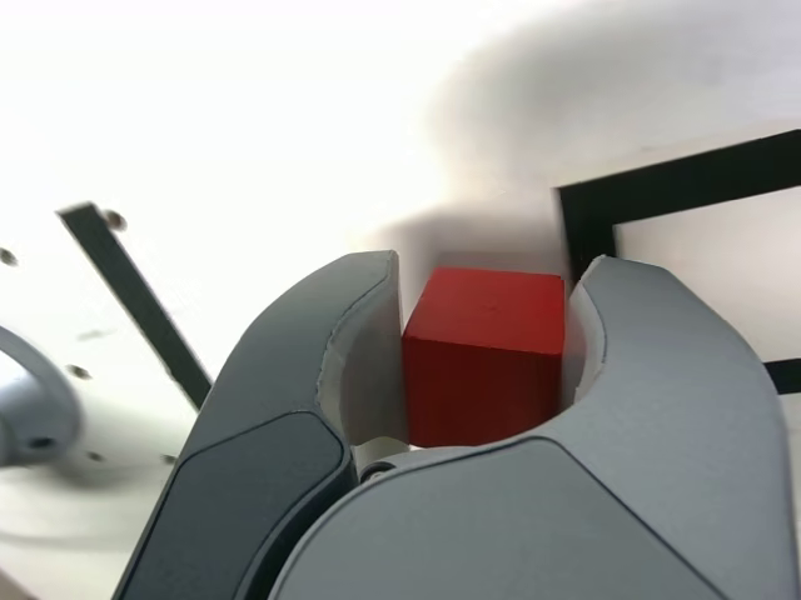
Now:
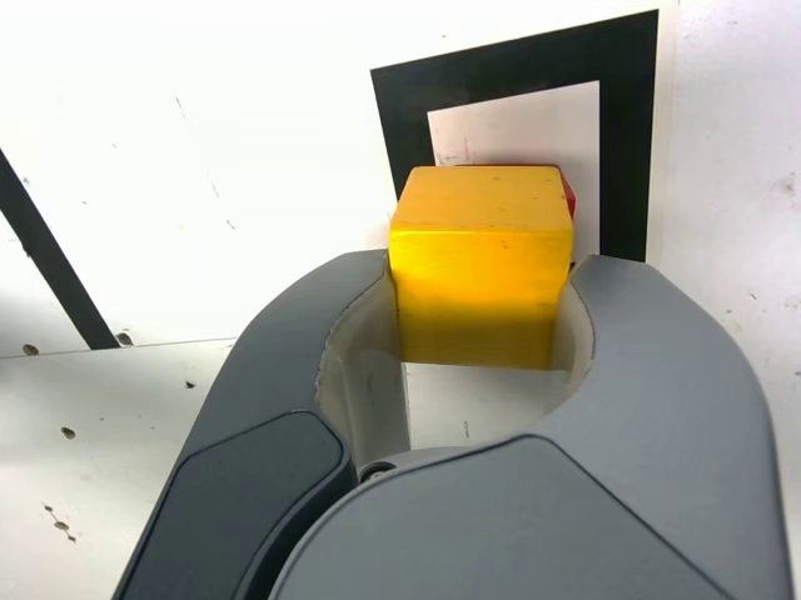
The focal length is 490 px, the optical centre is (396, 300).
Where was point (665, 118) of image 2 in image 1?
out of view
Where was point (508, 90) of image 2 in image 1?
[714, 197]
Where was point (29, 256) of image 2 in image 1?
[174, 380]
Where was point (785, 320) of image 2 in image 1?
out of view
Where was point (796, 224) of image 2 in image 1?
out of view
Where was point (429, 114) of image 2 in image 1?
[619, 227]
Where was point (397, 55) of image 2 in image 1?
[586, 172]
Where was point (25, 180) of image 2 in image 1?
[171, 312]
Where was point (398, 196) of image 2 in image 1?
hidden
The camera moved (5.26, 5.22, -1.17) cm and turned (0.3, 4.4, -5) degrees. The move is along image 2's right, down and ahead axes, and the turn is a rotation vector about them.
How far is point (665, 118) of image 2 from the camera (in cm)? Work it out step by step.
In image 1: out of view, so can't triangulate
Depth ≈ 17.4 cm
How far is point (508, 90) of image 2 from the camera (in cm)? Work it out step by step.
In image 1: (714, 197)
Lens distortion: small
Corrected for the turn = (714, 197) rotated by (-0.3, -4.4, 5) degrees = (670, 229)
Parallax in x = 670 − 508 = 162 px
Pixels from centre = 670 − 396 = 274 px
Depth = (focal length × move right − pixels from centre × move ahead) ÷ parallax = (490 × 5.26 − 274 × (-1.17)) ÷ 162 = (2577.4 − (-320.58)) ÷ 162 = 2897.98 ÷ 162 = 17.9 cm
